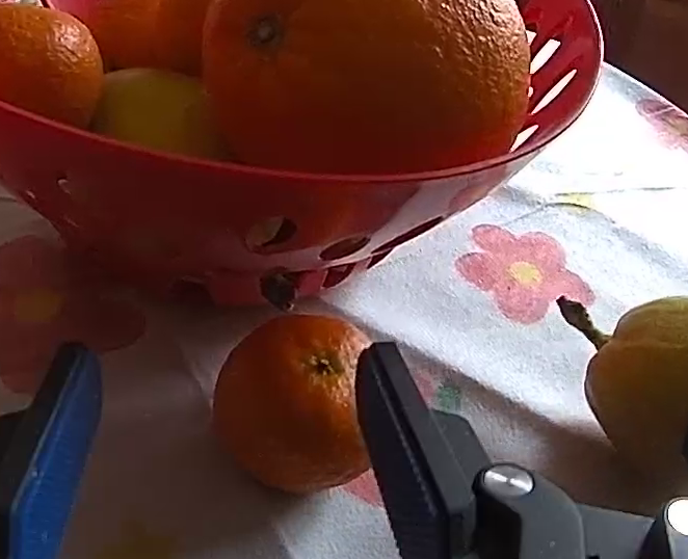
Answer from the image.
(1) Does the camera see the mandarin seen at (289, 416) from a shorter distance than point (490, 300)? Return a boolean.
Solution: true
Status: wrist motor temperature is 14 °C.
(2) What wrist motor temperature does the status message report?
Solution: The reported wrist motor temperature is 14 °C.
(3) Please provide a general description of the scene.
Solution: A red perforated basket containing orange and yellowish fruit stands on a white cloth with a pink floral pattern. A small orange citrus fruit lies in front of the basket, and a yellow-green fruit with a stem is at the right. Two dark gripper fingers, the left one showing a blue surface, extend into the lower part of the view.
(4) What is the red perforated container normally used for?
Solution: Holding or draining food.
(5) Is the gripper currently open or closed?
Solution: Open.
